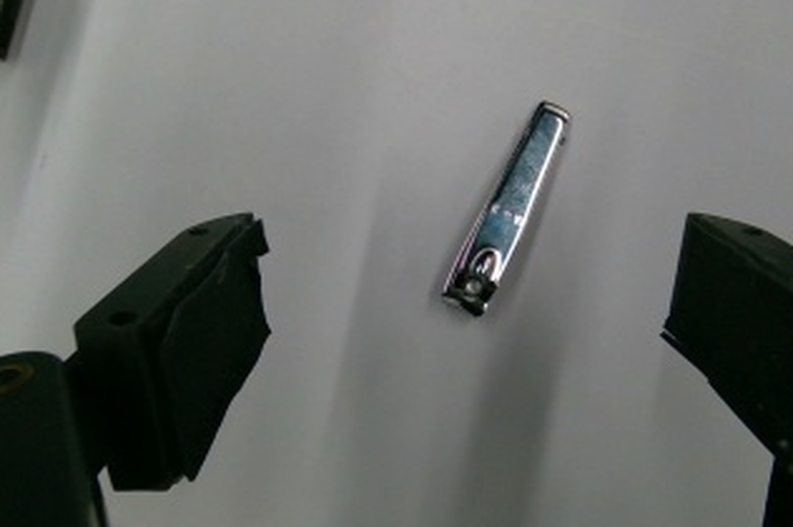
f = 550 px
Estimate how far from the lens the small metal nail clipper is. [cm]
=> 13.4
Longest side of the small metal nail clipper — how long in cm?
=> 5.7
